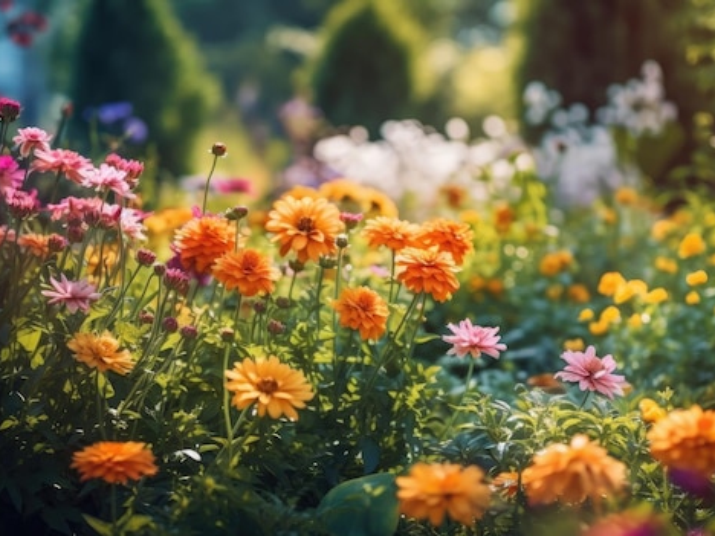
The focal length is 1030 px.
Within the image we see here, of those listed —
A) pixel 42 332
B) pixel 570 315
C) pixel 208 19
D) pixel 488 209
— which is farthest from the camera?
pixel 208 19

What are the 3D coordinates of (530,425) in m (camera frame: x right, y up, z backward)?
(0.36, -0.33, -2.13)

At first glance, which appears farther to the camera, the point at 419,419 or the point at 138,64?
the point at 138,64

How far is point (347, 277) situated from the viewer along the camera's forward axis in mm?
2914

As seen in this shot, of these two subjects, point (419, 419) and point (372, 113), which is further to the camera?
point (372, 113)

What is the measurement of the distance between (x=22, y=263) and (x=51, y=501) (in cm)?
49

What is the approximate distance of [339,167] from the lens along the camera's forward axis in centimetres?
575

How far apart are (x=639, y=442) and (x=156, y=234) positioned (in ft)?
5.72

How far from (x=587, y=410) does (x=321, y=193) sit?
948mm

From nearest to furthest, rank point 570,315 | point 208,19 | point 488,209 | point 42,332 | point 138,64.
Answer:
point 42,332 < point 570,315 < point 488,209 < point 138,64 < point 208,19

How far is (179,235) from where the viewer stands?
2.02 metres

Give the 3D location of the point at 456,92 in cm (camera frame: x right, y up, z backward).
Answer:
(105, 188, -1103)

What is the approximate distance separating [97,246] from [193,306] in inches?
13.1

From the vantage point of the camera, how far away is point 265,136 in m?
13.2

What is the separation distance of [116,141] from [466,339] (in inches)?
58.3

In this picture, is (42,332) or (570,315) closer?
(42,332)

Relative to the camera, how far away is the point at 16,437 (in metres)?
1.96

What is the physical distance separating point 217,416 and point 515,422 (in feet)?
2.38

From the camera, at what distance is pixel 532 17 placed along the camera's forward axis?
762 centimetres

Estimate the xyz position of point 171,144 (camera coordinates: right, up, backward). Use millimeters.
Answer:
(-1492, 996, -8389)

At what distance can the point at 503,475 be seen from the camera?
2004 mm

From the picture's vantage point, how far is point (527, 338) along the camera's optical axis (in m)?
3.69

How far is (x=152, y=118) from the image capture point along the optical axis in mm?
8388
